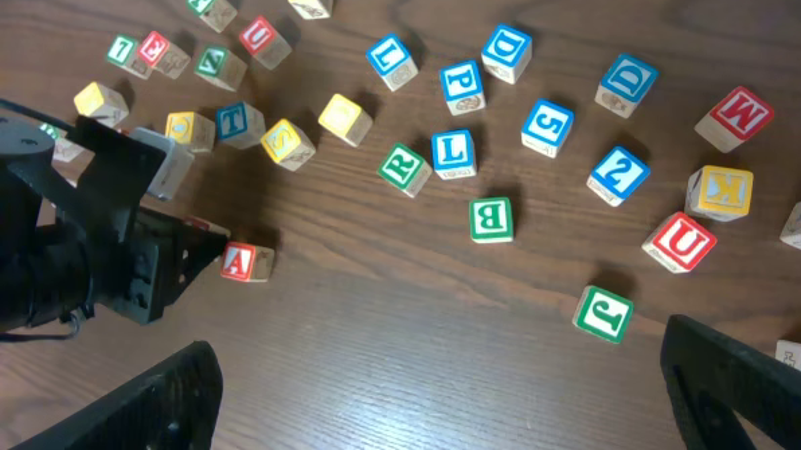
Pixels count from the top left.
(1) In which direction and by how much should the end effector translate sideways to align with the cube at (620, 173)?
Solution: Right 13.6cm.
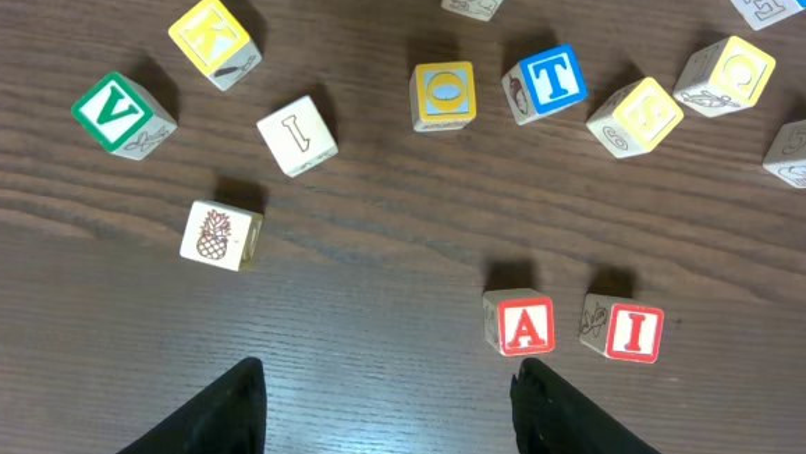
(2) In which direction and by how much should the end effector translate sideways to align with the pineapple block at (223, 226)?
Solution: Left 8.1cm.
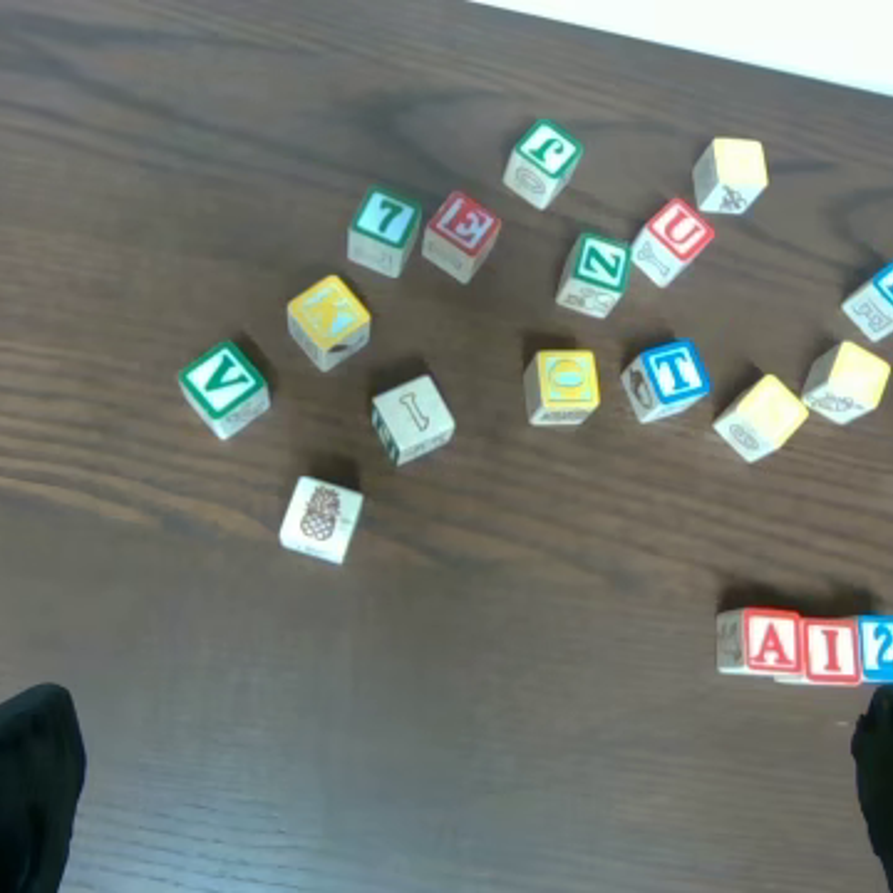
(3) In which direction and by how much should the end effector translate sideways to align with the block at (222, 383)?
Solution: Left 11.1cm.
